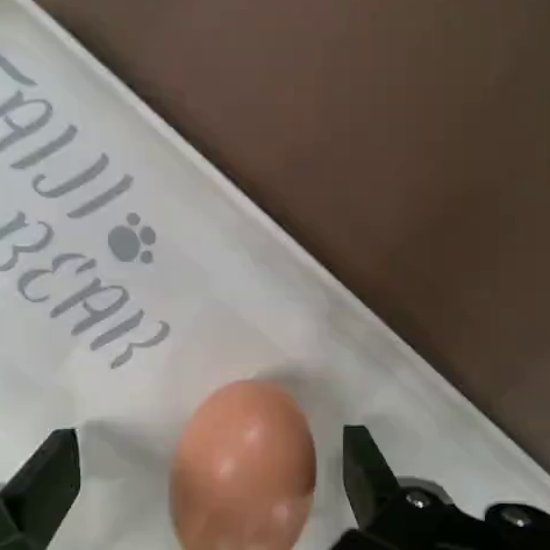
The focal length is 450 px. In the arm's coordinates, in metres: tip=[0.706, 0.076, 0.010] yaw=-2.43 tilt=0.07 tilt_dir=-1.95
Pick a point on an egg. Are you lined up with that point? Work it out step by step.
Egg: pixel (243, 457)
Going straight down, the gripper lands at: (215, 430)
Offset right in the image ≈ 0.008 m
Offset up in the image ≈ 0.006 m (measured in the arm's xy plane; from this camera angle, the point appears below the landing spot)
Image right, in the arm's axes = (cos(yaw), sin(yaw)) = (cos(-2.43), sin(-2.43)) = (-0.757, -0.653)
Image up, in the arm's axes = (-sin(yaw), cos(yaw)) = (0.653, -0.757)
Move = offset right × image right + offset up × image up = 0.008 × (-0.757, -0.653) + 0.006 × (0.653, -0.757) = (-0.002, -0.010) m
New position = tip + move = (0.706, 0.076) + (-0.002, -0.010) = (0.704, 0.066) m
Length of the move = √((-0.002)² + (-0.010)²) = 0.010 m
Lined up (within 0.02 m)? 0.010 < 0.02, so yes
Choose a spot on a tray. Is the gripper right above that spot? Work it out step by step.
Tray: pixel (42, 340)
Going straight down, the gripper lands at: (215, 430)
Offset right in the image ≈ -0.056 m
Offset up in the image ≈ 0.034 m
Image right, in the arm's axes = (cos(yaw), sin(yaw)) = (cos(-2.43), sin(-2.43)) = (-0.757, -0.653)
Image up, in the arm's axes = (-sin(yaw), cos(yaw)) = (0.653, -0.757)
Move = offset right × image right + offset up × image up = -0.056 × (-0.757, -0.653) + 0.034 × (0.653, -0.757) = (0.065, 0.011) m
New position = tip + move = (0.706, 0.076) + (0.065, 0.011) = (0.771, 0.087) m
Length of the move = √(0.065² + 0.011²) = 0.066 m
Lined up (within 0.02 m)? 0.066 ≥ 0.02, so no
